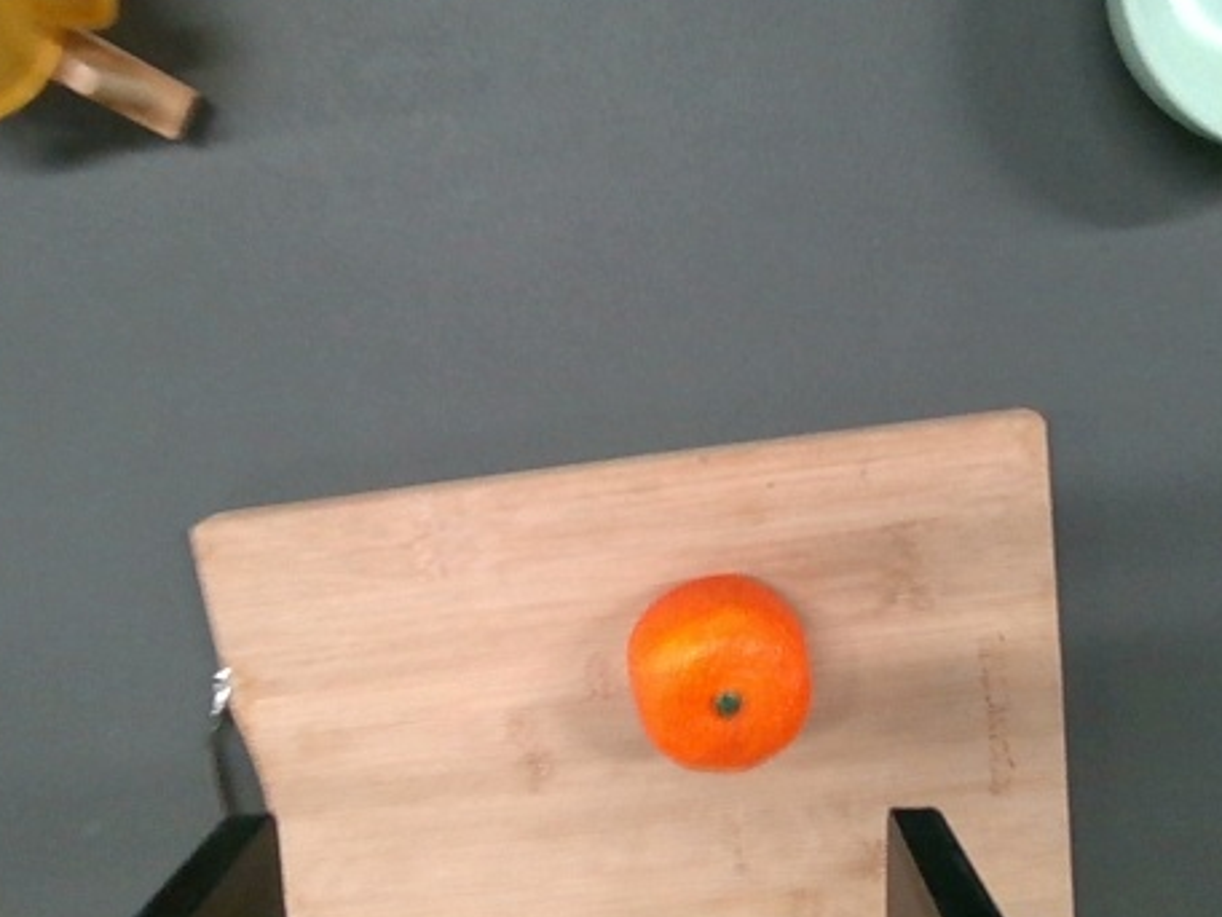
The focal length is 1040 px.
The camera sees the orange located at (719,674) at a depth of 35.3 centimetres.
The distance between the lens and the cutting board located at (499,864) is 43.0 centimetres.
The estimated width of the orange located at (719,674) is 6.2 centimetres.
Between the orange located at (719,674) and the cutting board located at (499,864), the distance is 14.8 centimetres.
